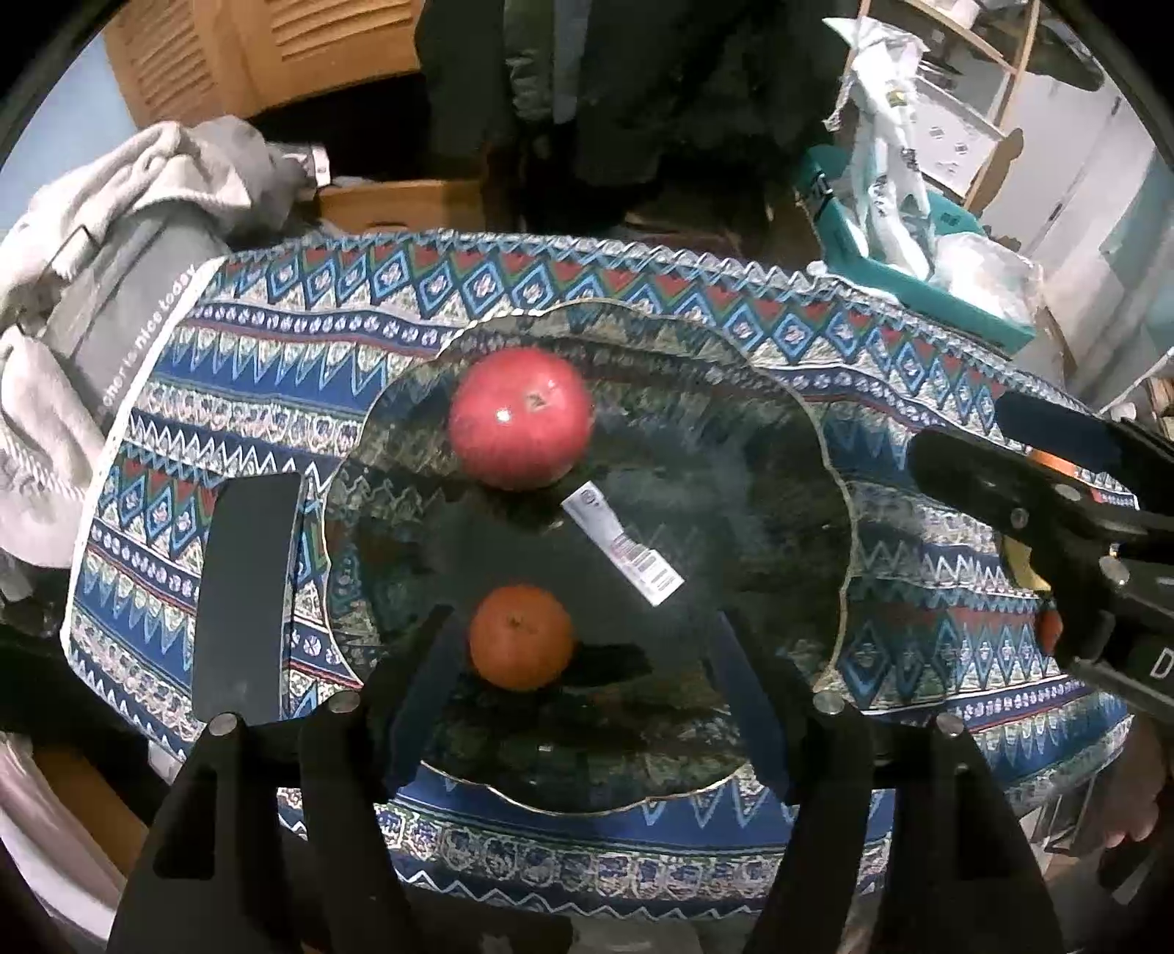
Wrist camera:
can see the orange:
yes
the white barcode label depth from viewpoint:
9.1 inches
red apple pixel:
(521, 418)
